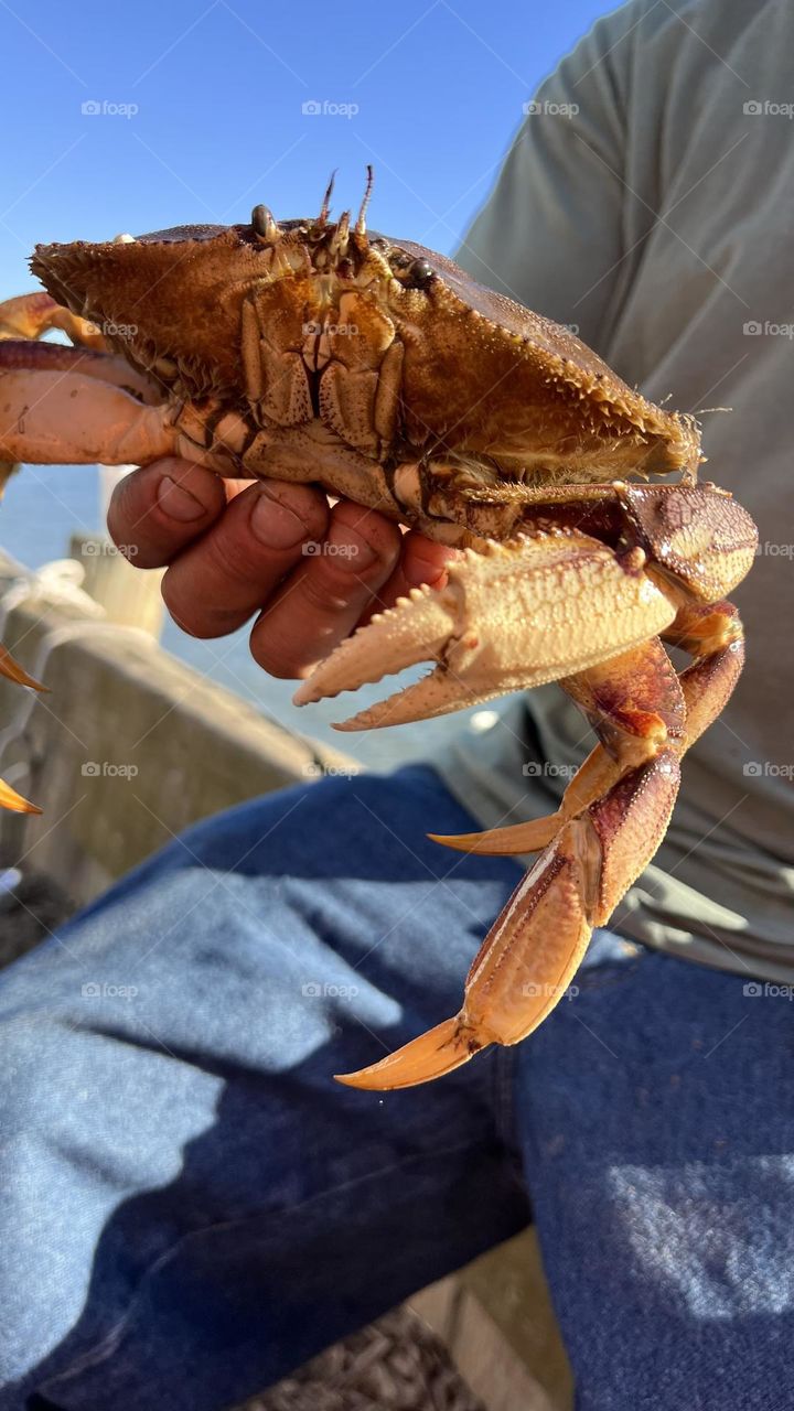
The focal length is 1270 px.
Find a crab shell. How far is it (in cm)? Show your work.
Pixel: (365, 354)
Edge pixels: (36, 252), (698, 456)
Size in the image = sqrt((698 - 36)**2 + (456 - 252)**2) = 693 px
Real size ~ 18.1 cm
Depth = focal length * real size / size in the image = 1270 * 18.1 / 693 = 33.2 cm
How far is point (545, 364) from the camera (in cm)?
32.5
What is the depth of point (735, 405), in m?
0.40
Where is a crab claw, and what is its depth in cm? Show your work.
Pixel: (496, 626)
Edge pixels: (296, 695), (648, 579)
Size in the image = sqrt((648 - 296)**2 + (695 - 579)**2) = 371 px
Real size ~ 7.9 cm
Depth = focal length * real size / size in the image = 1270 * 7.9 / 371 = 27.0 cm
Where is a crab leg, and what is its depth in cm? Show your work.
Pixel: (581, 840)
Edge pixels: (407, 1085), (729, 603)
Size in the image = sqrt((729 - 407)**2 + (1085 - 603)**2) = 580 px
Real size ~ 14.4 cm
Depth = focal length * real size / size in the image = 1270 * 14.4 / 580 = 31.5 cm
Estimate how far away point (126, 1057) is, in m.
0.37
